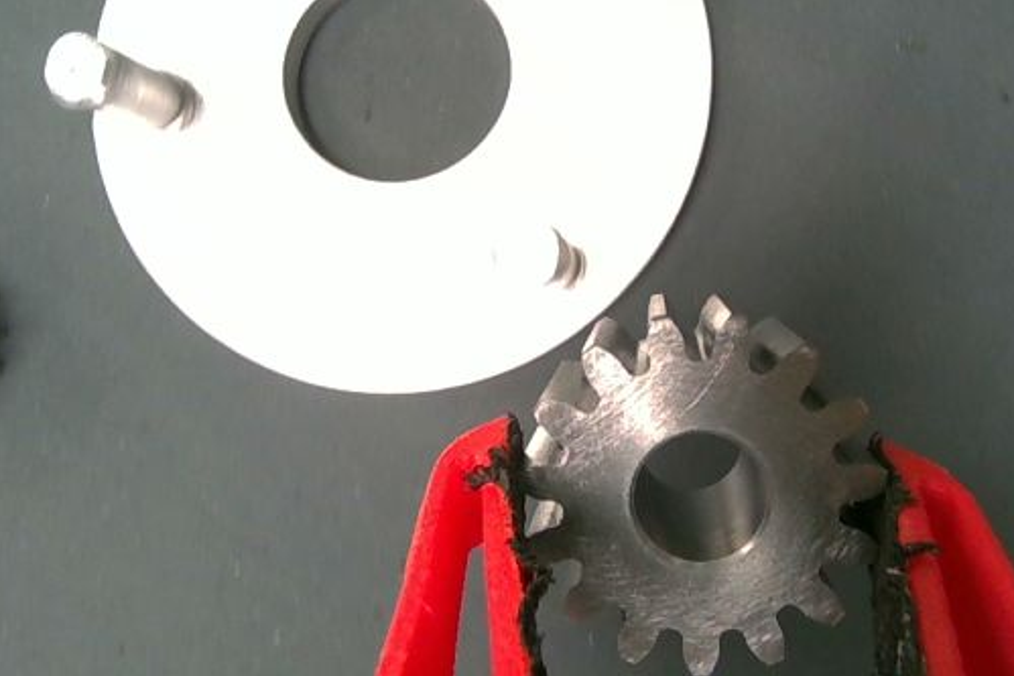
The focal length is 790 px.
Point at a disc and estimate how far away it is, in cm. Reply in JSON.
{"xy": [226, 226], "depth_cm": 16.6}
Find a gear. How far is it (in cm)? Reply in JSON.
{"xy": [702, 506], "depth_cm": 9.5}
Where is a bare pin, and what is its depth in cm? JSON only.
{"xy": [557, 258], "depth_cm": 15.4}
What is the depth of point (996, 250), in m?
0.171
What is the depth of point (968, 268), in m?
0.171
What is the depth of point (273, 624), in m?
0.167
